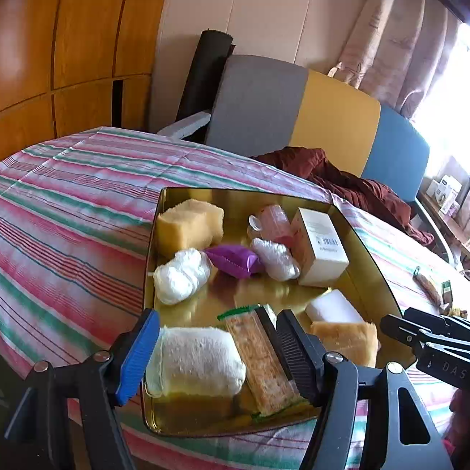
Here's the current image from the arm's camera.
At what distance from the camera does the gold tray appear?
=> 0.246 m.
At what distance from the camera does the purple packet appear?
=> 0.229 m.
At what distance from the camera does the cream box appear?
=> 0.242 m.
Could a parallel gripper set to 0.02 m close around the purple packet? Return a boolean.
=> False
